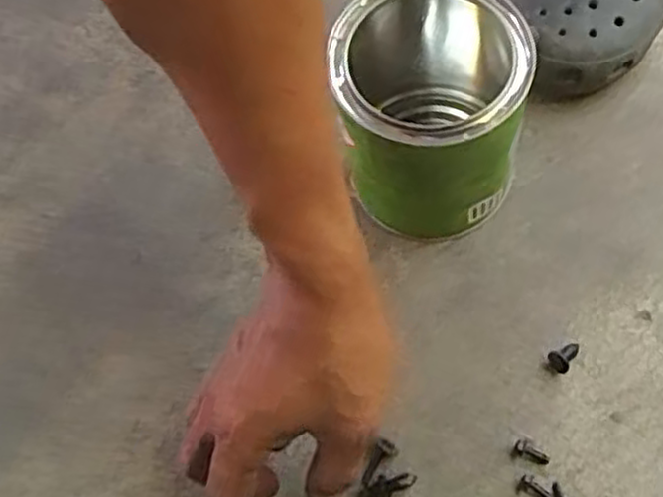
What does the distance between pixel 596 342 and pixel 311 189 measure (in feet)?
0.75

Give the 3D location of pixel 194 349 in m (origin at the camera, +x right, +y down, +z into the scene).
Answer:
(-0.082, 0.061, 0.482)

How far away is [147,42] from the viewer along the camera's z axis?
267 mm

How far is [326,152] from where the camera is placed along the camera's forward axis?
1.039 ft

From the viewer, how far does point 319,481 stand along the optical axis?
0.39 metres

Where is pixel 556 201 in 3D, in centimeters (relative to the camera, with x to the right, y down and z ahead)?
(14.9, -3.1, 48.0)

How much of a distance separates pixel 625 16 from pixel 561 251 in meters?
0.17

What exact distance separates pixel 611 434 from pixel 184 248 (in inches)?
11.51

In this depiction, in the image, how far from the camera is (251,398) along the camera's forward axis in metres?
0.36

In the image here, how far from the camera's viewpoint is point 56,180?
541 mm

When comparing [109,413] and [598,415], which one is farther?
[109,413]

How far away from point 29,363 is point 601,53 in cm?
41.5

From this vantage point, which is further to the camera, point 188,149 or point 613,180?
point 188,149

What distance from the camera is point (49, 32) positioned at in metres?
0.59

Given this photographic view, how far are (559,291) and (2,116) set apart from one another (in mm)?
409

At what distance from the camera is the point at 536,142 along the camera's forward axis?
49.6 cm

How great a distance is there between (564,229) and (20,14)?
0.44 metres

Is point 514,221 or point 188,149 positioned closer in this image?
point 514,221

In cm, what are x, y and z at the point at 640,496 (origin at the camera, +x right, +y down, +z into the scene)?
(17.3, 13.8, 41.3)

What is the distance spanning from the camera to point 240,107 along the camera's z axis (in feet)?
0.94

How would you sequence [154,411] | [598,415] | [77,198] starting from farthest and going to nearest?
[77,198], [154,411], [598,415]

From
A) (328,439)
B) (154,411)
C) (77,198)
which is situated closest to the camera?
(328,439)

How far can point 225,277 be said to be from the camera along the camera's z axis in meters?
0.50
